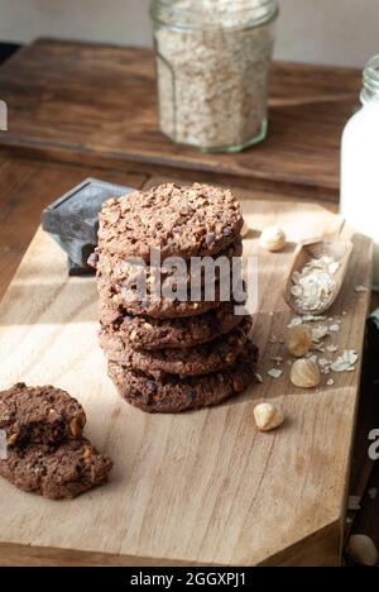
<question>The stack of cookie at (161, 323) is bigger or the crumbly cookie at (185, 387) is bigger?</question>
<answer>stack of cookie</answer>
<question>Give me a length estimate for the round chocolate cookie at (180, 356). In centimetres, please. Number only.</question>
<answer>6.3</answer>
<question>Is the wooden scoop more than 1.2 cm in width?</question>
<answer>Yes</answer>
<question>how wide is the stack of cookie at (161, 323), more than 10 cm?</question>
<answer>No</answer>
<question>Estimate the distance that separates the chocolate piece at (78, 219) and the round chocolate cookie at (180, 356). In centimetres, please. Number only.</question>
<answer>11.8</answer>
